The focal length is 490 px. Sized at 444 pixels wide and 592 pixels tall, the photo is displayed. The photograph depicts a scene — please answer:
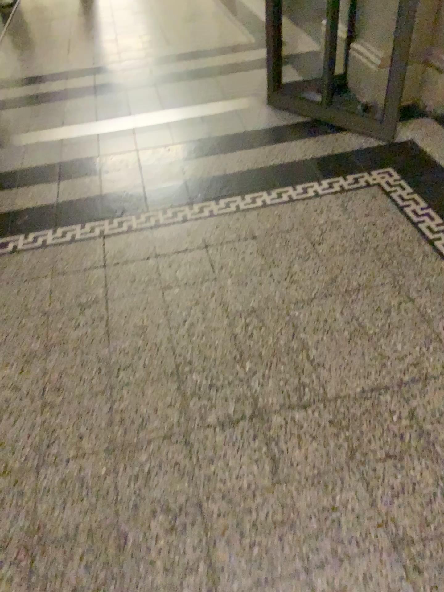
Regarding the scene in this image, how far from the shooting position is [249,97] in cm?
303

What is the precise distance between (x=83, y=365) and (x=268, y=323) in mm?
603

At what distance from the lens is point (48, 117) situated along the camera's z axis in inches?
120

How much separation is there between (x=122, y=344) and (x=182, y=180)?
1.02 m

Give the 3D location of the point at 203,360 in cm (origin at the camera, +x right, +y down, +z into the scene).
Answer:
(-5, 22, 152)

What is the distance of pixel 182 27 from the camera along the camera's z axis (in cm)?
418

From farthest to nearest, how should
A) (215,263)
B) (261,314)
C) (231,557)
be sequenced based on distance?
(215,263)
(261,314)
(231,557)

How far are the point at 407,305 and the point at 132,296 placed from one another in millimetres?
943

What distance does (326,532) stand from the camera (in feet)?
3.66

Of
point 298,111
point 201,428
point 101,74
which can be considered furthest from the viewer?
point 101,74

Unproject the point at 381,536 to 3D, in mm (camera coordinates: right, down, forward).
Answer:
(360, 553, 1101)

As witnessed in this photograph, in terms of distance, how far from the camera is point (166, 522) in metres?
1.16

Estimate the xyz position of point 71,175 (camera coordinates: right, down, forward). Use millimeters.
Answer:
(-747, -570, 2457)

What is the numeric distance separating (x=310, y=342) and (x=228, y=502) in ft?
1.83

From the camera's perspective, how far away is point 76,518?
119 centimetres

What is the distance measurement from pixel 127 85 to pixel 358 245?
2247 millimetres

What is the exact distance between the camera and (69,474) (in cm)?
127

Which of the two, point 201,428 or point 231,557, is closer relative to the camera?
point 231,557

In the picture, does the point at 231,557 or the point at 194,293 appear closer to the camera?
the point at 231,557

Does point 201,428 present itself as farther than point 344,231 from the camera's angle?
No

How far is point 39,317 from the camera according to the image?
1719 millimetres

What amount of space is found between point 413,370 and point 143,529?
85 cm

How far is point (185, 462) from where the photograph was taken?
4.17 ft
